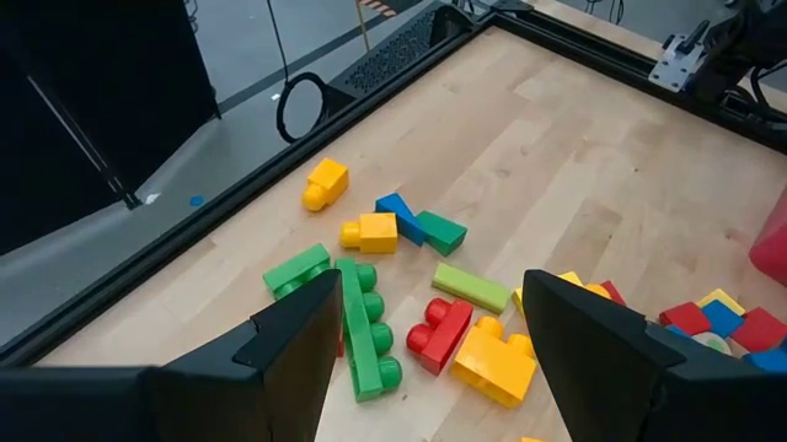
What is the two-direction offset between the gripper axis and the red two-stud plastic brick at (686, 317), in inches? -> Right by 10.8 in, down by 6.4 in.
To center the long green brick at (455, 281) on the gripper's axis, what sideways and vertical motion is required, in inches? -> Right by 1.9 in, down by 5.3 in.
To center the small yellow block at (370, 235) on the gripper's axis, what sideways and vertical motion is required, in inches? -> Left by 1.5 in, down by 3.6 in.
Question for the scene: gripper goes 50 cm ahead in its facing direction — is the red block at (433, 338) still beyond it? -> Nope.
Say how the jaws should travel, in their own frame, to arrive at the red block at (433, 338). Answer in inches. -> Right by 0.8 in, down by 6.1 in, forward by 7.7 in.
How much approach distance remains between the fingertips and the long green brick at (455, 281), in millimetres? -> 260 mm.
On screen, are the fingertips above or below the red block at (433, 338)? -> Above.
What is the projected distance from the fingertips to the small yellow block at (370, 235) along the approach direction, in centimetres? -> 28.1 cm.
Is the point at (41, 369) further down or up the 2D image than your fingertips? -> Down.
